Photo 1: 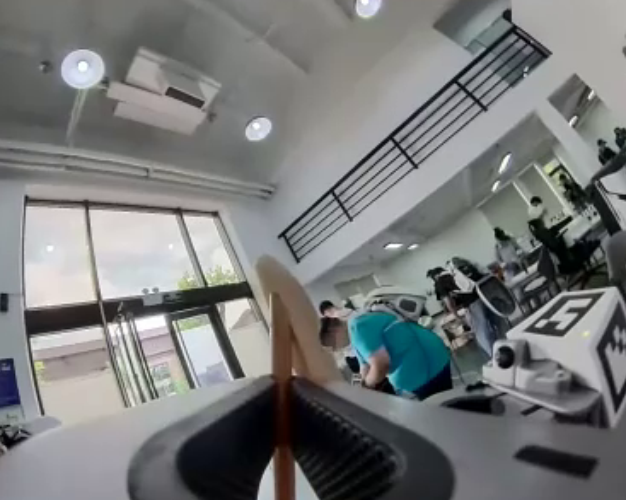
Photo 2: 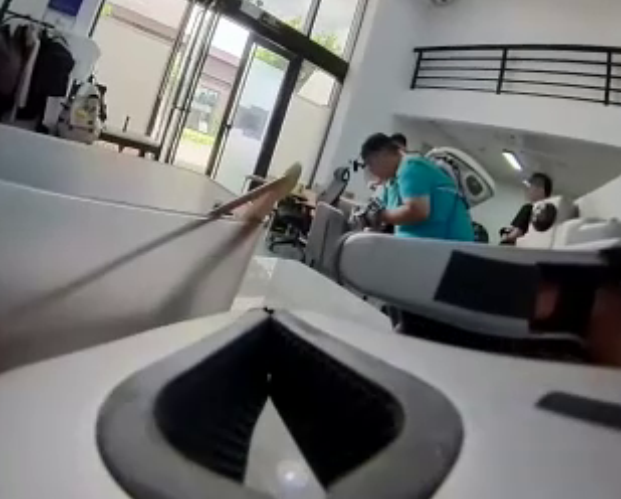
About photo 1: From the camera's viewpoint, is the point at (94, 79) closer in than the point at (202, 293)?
yes
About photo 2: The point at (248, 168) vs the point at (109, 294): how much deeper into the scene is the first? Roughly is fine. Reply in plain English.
Along the depth axis, the point at (248, 168) lies beyond the point at (109, 294) by 3.8 m.
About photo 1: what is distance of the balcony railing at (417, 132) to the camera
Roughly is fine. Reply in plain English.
Measured from the camera, the balcony railing at (417, 132) is 4.4 m away.
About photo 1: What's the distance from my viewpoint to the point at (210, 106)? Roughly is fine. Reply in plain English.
The point at (210, 106) appears at a camera distance of 4.6 m.
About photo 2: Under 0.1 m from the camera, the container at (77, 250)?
no
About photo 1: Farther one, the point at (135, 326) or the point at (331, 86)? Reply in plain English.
Between the point at (135, 326) and the point at (331, 86), the more distant from the lens is the point at (331, 86).
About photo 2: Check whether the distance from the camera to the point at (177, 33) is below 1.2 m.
no
